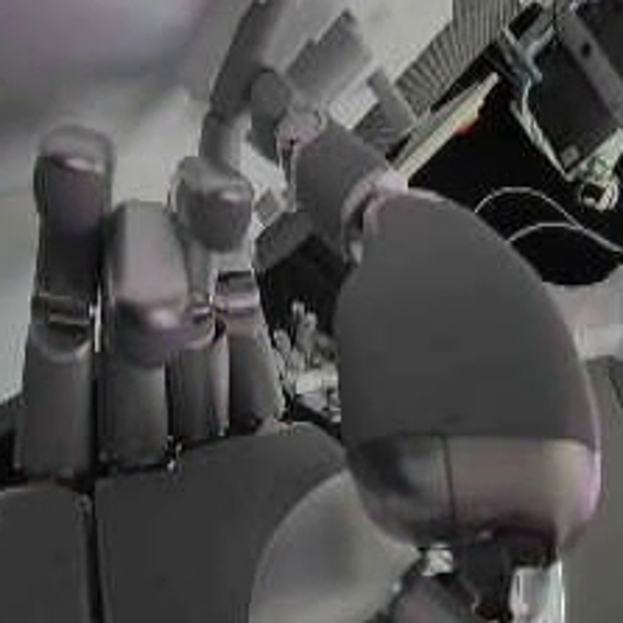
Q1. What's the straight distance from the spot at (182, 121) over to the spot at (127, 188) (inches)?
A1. 1.4 in

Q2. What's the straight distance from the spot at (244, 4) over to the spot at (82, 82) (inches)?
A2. 2.1 in

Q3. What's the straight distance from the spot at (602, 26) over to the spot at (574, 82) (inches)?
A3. 6.9 in

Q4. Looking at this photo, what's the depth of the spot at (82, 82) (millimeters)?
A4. 87 mm

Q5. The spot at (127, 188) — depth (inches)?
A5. 5.9 in

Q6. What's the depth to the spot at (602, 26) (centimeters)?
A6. 82.0 cm

